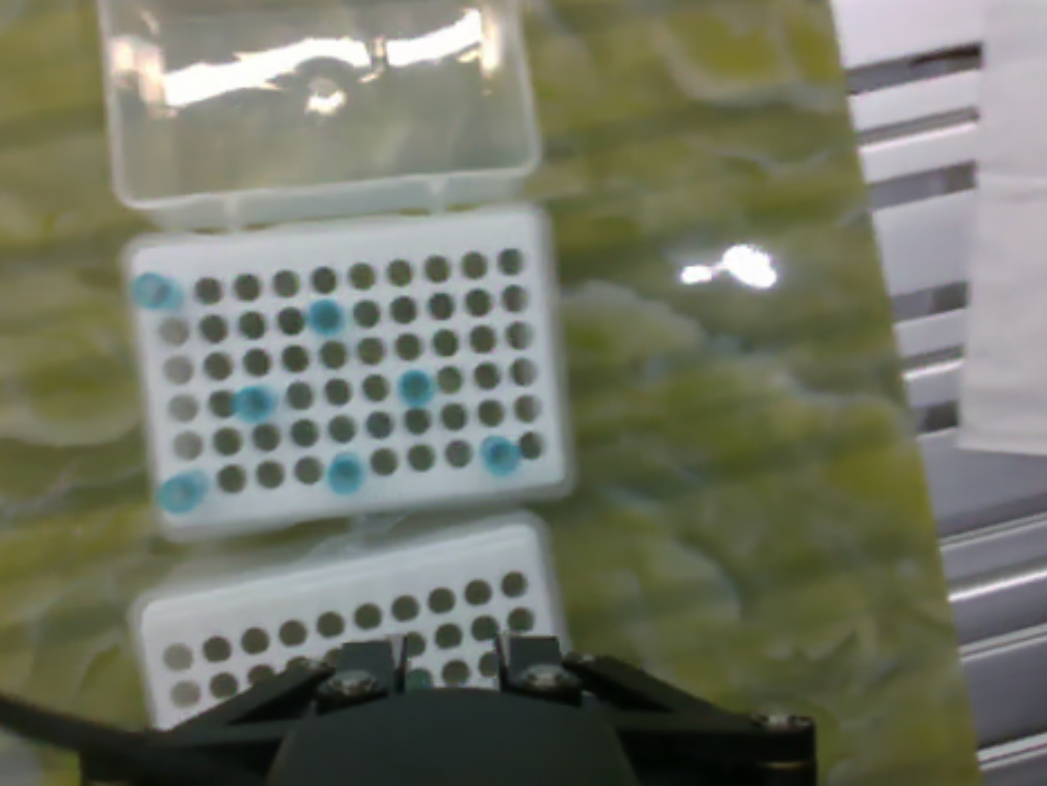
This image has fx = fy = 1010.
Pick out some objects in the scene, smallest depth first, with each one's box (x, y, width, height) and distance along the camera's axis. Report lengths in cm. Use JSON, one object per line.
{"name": "blue tube", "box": [132, 273, 51, 38], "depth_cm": 26.7}
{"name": "blue tube", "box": [157, 472, 51, 43], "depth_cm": 26.9}
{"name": "blue tube", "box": [327, 455, 38, 40], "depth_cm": 27.5}
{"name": "blue tube", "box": [233, 385, 44, 38], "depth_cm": 27.5}
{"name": "blue tube", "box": [309, 300, 36, 36], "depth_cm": 27.7}
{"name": "blue tube", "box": [398, 369, 38, 39], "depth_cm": 27.9}
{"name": "blue tube", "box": [481, 437, 40, 40], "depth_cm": 28.2}

